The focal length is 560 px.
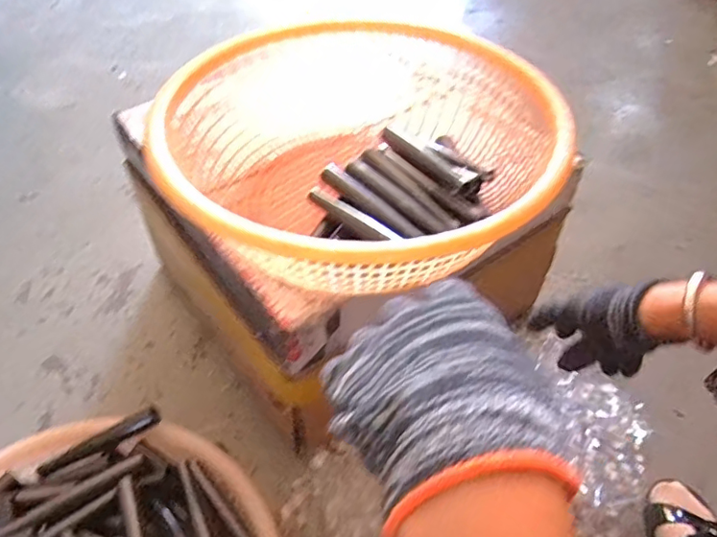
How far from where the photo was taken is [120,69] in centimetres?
133.2

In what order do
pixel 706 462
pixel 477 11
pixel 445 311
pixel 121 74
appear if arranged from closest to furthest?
pixel 445 311, pixel 706 462, pixel 121 74, pixel 477 11

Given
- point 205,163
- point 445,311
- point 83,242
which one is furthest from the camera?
point 83,242

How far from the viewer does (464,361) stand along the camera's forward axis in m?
0.212

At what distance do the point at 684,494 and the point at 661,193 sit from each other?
0.628 m

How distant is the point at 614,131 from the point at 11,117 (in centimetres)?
134.8

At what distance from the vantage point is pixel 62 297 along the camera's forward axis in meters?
0.917

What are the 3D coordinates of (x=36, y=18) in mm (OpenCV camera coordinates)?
(-876, -681, 1519)

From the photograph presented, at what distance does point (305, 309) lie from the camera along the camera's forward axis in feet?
1.789

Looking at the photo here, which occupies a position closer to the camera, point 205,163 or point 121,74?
point 205,163

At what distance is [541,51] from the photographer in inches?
59.06

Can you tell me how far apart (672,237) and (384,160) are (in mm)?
675

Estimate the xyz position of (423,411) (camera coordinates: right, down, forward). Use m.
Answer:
(0.023, 0.051, 0.199)

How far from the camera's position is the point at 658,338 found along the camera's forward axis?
45.2 cm

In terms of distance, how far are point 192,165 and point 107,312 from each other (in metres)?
0.367

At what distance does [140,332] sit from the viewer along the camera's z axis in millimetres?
878

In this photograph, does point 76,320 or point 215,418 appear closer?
point 215,418

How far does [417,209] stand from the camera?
1.898 ft

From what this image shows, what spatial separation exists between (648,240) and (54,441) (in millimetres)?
992

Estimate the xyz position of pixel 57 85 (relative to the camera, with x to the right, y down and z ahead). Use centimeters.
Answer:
(-71.3, -43.3, 131.9)

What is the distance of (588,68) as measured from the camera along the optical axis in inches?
55.67

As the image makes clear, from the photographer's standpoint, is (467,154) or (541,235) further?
(541,235)

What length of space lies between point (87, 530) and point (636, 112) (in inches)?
52.53
